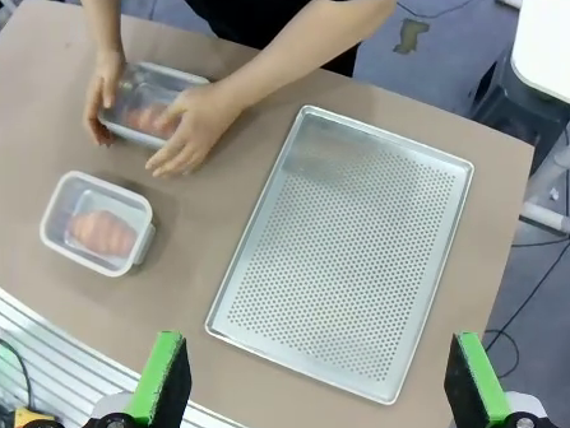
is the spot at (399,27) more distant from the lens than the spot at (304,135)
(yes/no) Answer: yes
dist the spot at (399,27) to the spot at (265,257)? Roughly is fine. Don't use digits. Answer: one hundred fifty centimetres
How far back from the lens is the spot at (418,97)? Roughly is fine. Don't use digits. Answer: one hundred seventy-two centimetres
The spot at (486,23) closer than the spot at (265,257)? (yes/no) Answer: no
